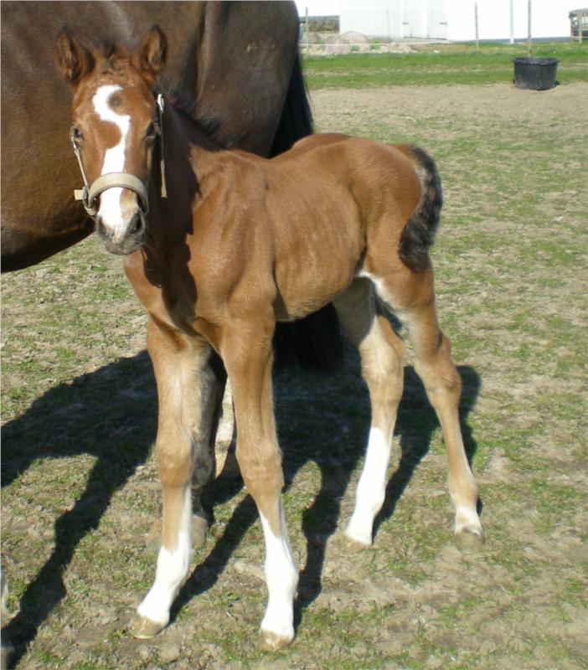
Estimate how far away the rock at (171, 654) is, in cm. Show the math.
Edge pixels: (158, 652), (181, 652)
True size ≈ 6.8 cm
Apparent size = 181 - 158 = 23 px
Focal length ≈ 910 px
Depth = focal length · true size / apparent size = 910 · 6.8 / 23 = 269.0 cm
